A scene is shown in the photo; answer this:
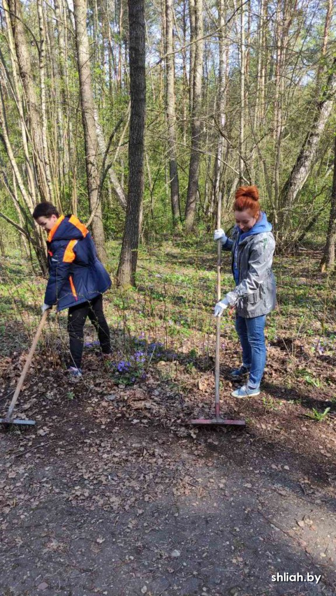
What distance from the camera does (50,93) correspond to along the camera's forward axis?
21.9 feet

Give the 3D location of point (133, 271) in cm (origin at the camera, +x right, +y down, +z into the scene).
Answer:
(-68, -52, 701)

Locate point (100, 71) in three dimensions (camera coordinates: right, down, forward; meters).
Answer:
(-1.52, -5.07, 7.88)

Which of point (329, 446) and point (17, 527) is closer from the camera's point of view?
point (17, 527)

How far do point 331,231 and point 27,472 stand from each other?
656 centimetres

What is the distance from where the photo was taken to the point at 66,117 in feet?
23.6

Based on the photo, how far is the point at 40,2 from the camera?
5.82 meters

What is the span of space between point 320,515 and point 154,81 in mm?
16610

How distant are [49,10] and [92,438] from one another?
27.0 feet

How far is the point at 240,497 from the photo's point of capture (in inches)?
101

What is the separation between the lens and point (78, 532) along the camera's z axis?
233cm

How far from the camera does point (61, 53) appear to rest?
26.2 ft

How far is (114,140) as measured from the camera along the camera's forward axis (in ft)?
30.0

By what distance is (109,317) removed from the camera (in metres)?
5.81

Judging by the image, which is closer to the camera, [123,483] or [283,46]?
[123,483]

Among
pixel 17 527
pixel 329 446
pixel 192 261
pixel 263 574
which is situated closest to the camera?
pixel 263 574

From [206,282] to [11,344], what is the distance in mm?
4204

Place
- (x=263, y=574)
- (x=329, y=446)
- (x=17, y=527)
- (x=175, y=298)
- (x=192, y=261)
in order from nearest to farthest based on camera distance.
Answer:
(x=263, y=574) < (x=17, y=527) < (x=329, y=446) < (x=175, y=298) < (x=192, y=261)

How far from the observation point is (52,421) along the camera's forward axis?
11.4ft

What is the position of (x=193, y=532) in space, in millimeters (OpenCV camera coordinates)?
(170, 1542, 2309)

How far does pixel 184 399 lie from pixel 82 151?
9.27 m

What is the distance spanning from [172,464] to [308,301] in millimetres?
4271

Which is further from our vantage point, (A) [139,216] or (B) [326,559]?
(A) [139,216]
